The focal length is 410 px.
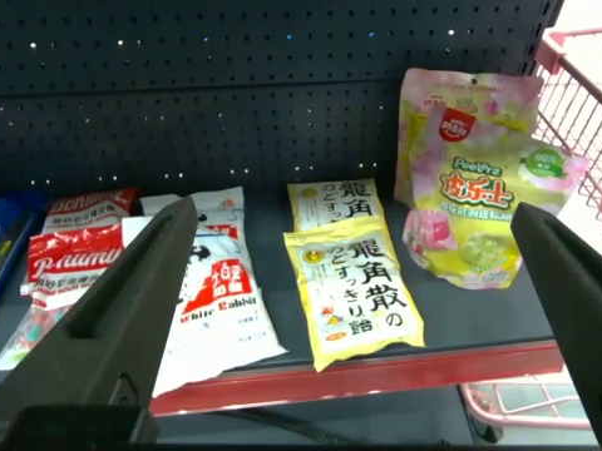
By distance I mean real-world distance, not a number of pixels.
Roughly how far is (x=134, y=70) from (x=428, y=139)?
1.149 feet

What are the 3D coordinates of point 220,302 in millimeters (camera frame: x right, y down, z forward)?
(-83, 81, 436)

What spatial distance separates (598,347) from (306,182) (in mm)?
546

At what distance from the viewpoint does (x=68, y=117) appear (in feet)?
1.759

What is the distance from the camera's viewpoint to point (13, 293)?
20.49 inches

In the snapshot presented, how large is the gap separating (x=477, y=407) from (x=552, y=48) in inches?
24.46

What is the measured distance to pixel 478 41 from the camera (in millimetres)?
493

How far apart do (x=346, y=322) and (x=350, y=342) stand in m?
0.025

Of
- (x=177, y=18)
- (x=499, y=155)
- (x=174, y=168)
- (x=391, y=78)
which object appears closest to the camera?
(x=499, y=155)

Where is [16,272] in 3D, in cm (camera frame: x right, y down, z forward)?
(-35.8, 6.0, 54.3)

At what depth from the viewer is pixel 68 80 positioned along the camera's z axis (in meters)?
0.506

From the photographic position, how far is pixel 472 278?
48.1cm

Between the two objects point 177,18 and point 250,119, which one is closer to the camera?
point 177,18

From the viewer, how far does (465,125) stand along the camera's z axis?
437mm

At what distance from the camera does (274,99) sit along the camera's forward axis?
0.531 meters

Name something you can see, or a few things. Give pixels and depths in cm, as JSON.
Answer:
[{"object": "pink-green bag", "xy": [478, 188], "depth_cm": 42.2}]

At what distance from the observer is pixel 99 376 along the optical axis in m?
0.073

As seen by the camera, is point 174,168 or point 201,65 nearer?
point 201,65
